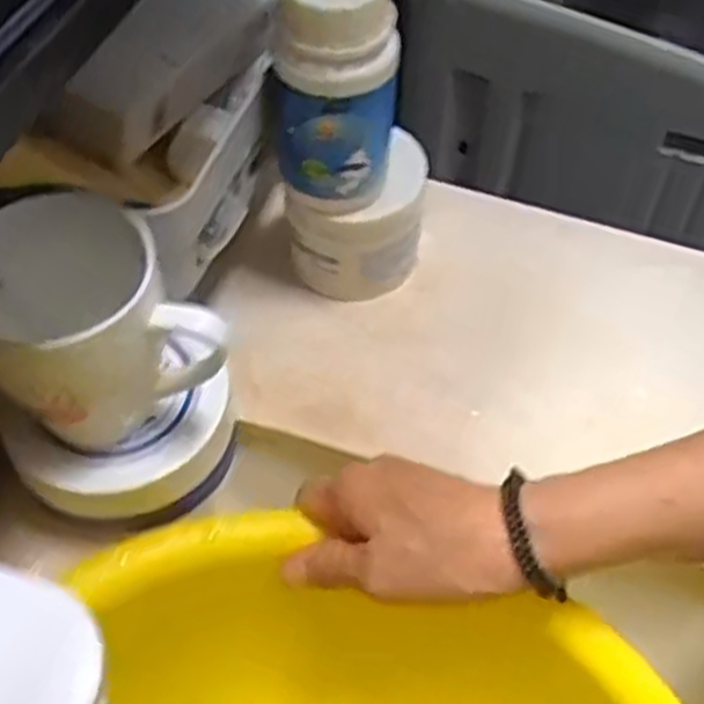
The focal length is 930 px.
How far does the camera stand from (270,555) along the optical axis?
42.0 centimetres

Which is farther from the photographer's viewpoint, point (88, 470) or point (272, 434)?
point (272, 434)

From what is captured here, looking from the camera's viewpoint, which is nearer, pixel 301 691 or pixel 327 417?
pixel 301 691

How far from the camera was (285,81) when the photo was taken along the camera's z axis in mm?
457

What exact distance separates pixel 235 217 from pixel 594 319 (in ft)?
0.751

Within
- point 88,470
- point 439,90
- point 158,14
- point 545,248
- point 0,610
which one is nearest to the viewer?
point 0,610

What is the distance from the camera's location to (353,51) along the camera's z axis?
0.435m

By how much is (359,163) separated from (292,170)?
40mm

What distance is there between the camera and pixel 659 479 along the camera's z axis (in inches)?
14.03

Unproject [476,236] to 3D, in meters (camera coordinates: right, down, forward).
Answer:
(0.079, -0.073, 0.587)

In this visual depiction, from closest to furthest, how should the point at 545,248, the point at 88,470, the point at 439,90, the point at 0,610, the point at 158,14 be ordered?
the point at 0,610, the point at 88,470, the point at 158,14, the point at 545,248, the point at 439,90

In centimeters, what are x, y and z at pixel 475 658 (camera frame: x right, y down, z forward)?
(5.8, 14.4, 43.7)

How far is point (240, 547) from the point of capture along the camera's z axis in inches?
16.39

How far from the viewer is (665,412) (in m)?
0.536

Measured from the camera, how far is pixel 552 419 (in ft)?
1.750

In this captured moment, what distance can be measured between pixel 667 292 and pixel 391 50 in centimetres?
23.8

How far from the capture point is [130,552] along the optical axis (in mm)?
414

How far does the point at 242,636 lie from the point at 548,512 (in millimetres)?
165

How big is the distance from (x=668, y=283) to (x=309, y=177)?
0.778ft

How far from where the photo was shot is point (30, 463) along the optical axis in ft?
1.438

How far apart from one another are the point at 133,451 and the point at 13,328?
0.086 meters

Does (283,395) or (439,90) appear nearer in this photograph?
(283,395)

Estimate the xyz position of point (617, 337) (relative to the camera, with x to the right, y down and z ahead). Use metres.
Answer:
(0.158, -0.009, 0.552)
